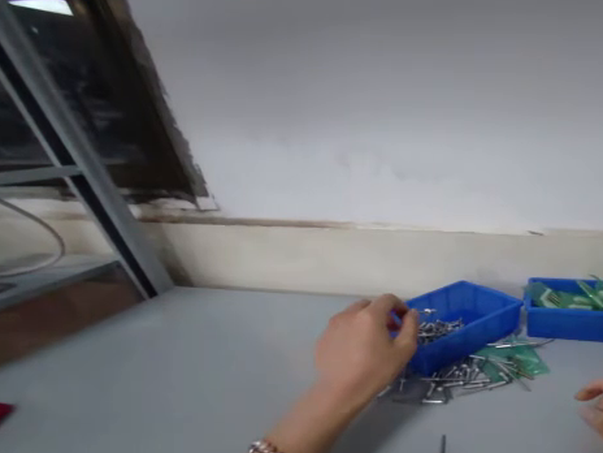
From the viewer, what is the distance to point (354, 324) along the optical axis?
0.935ft

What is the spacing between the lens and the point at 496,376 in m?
0.306

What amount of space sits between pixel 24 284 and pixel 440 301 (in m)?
0.522

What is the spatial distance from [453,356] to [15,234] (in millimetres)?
805

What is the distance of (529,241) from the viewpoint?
411mm

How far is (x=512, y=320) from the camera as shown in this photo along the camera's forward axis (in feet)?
1.199

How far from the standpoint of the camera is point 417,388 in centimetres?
32.0

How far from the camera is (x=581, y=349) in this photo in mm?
316

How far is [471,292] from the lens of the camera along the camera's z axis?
16.75 inches

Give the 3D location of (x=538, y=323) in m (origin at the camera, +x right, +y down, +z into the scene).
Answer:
(0.230, 0.123, 0.343)

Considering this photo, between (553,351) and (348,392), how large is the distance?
0.227m

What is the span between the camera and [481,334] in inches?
13.82

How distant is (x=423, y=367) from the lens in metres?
0.327

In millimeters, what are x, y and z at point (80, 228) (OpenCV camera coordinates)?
(-323, 17, 807)

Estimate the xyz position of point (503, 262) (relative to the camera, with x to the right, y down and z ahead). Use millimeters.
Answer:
(228, 49, 428)

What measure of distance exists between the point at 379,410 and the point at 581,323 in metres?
0.228
